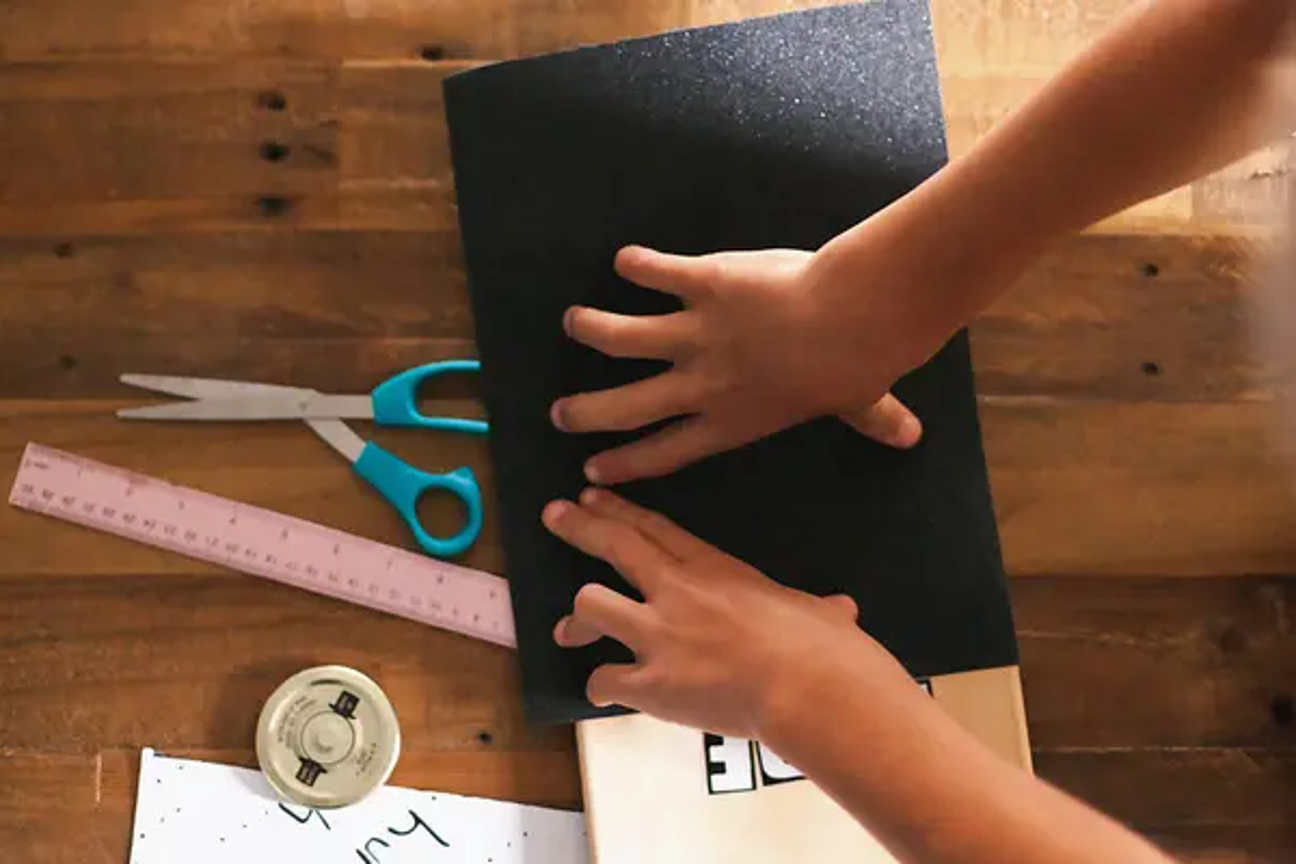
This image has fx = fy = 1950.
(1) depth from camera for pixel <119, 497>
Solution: The depth is 0.910 m.
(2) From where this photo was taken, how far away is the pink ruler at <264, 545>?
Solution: I'd estimate 0.912 m.
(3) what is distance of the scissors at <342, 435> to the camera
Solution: 0.916 m, roughly.
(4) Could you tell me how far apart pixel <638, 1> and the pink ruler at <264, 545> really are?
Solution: Roughly 0.318 m in a straight line.
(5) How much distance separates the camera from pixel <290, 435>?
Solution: Close to 0.920 m.
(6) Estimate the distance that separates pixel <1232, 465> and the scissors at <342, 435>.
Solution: I get 0.430 m.
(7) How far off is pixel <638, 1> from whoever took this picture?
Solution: It's 0.953 m away.
